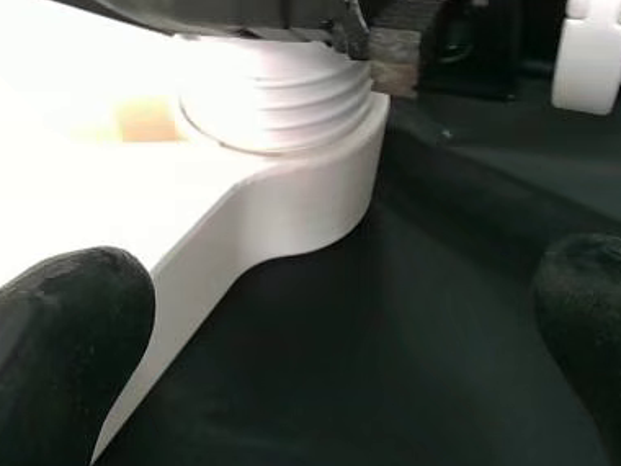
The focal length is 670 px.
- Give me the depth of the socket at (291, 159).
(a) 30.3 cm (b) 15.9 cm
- b
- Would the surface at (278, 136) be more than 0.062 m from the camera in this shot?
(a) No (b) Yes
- b
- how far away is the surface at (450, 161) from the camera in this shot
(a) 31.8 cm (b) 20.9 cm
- b
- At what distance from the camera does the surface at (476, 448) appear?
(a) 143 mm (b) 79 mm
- a
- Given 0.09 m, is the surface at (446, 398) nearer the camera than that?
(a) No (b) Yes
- a
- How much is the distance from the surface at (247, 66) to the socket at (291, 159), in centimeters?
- 2.6 cm
